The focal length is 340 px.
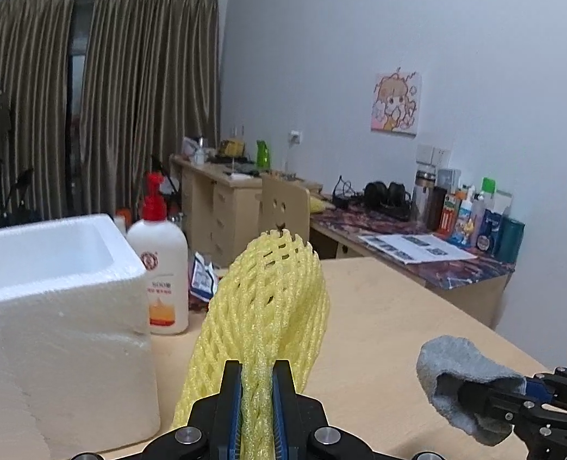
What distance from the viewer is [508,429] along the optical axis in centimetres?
14.4

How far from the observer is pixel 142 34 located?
2.902 m

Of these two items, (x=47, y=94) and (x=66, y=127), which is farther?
(x=66, y=127)

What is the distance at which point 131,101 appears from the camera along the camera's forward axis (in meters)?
3.056

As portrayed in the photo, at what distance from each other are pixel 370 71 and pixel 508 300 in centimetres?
123.2

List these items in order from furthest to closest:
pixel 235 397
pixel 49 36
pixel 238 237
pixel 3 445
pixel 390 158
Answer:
pixel 49 36
pixel 238 237
pixel 390 158
pixel 3 445
pixel 235 397

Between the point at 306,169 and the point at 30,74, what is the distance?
9.753ft

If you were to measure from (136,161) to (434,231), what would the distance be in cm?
304.0

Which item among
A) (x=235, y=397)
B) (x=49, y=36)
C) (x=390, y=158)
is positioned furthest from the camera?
(x=49, y=36)

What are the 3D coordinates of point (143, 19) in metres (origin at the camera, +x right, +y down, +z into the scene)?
(-1.397, -2.334, 2.841)

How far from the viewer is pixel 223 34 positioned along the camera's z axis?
10.971ft

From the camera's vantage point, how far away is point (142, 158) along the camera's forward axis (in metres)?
3.264

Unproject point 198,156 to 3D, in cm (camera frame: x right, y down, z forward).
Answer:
(-66.9, -60.3, 259.1)

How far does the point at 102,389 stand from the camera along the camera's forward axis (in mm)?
185

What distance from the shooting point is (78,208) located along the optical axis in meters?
3.220

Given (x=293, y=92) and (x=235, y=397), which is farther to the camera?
(x=293, y=92)

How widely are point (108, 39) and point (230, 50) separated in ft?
4.268

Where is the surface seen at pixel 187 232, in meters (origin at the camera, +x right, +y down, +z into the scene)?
(-0.789, 0.012, 2.688)

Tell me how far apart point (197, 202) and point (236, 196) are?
87.4 cm

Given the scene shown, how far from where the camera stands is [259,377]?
11.0cm

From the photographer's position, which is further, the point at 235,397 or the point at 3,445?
the point at 3,445

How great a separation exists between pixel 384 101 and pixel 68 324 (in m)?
1.621

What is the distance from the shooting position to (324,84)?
1.893 m
